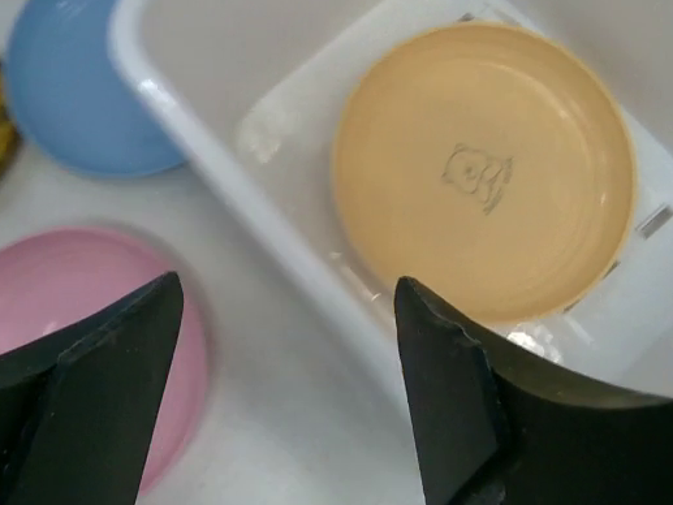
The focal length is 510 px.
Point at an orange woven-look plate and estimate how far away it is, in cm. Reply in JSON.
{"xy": [483, 160], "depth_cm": 34.1}
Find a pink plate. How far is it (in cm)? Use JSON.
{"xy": [50, 280], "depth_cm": 38.2}
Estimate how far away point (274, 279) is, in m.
0.371
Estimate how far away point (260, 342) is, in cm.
36.3
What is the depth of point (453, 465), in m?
0.090
